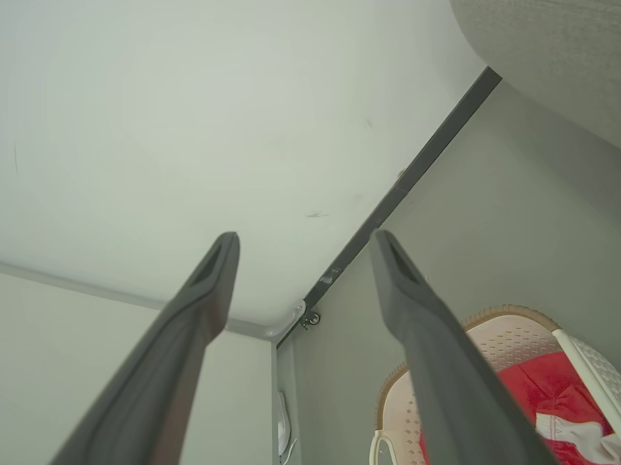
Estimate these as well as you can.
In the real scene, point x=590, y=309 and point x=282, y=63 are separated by 58.6 centimetres, point to point.
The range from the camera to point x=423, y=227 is 73.7 centimetres.
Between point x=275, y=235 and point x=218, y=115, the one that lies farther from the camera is point x=275, y=235.
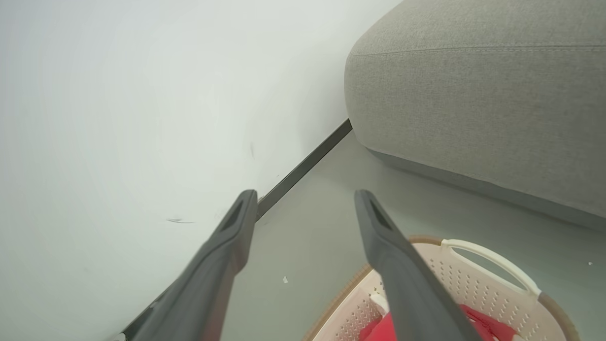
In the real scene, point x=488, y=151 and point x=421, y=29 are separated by 21.4 centimetres, point to point.
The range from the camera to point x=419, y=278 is 6.3 centimetres.
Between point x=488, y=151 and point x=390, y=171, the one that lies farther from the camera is point x=390, y=171.
